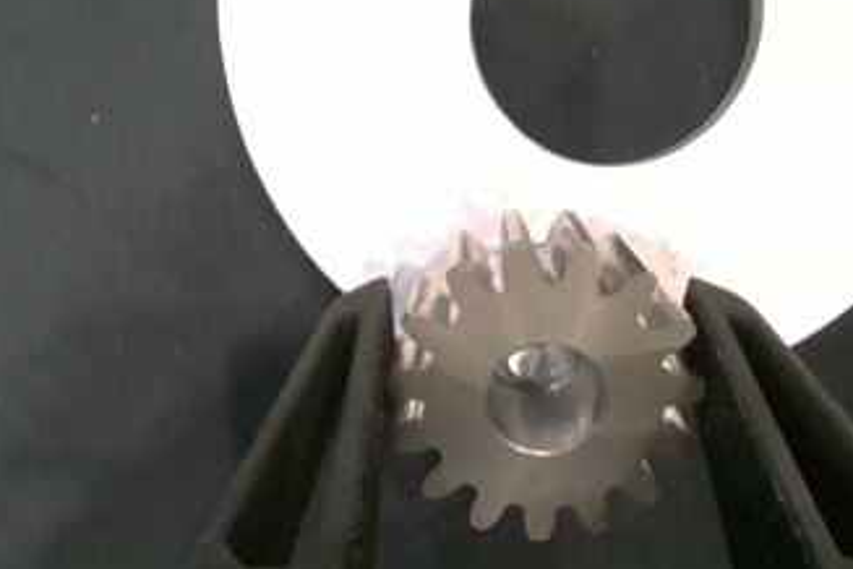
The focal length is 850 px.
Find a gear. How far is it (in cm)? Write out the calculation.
Pixel: (543, 405)
Edges: (402, 347), (686, 404)
Apparent size = √((686 - 402)² + (404 - 347)²) = 290 px
Physical size ≈ 3.7 cm
Distance = focal length · physical size / apparent size = 850 · 3.7 / 290 = 10.8 cm
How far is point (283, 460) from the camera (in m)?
0.090
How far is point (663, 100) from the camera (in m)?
0.154
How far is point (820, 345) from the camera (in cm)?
16.8
